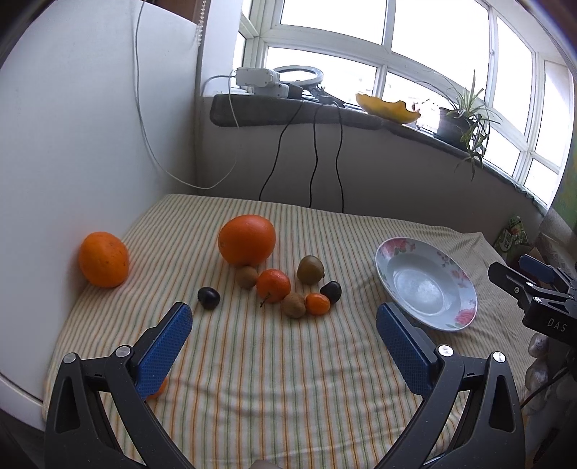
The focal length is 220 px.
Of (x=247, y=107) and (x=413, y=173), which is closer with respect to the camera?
(x=247, y=107)

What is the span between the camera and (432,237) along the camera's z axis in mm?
399

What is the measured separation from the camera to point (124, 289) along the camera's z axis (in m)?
0.216

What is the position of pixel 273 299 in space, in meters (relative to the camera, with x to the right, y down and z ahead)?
(-0.011, 0.065, 0.232)

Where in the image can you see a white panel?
(72, 144)

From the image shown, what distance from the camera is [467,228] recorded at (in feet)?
2.026

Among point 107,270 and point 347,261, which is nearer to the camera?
point 107,270

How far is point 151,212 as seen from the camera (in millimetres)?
349

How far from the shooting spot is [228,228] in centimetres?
24.7

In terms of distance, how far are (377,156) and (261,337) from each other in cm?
50.5

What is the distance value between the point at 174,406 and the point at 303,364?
12.5cm

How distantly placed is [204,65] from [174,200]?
0.364m

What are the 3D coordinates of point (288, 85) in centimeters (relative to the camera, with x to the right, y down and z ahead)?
(1.2, -38.6, 46.2)

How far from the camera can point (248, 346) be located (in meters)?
0.192

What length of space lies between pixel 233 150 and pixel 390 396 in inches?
22.19

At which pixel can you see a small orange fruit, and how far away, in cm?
(317, 303), 22.6 cm

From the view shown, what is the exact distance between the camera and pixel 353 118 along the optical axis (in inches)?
17.97

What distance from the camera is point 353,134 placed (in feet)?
1.560

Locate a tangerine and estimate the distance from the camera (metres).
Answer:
[273,286], 0.229 metres

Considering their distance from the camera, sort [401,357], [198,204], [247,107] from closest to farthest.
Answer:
[401,357] → [198,204] → [247,107]
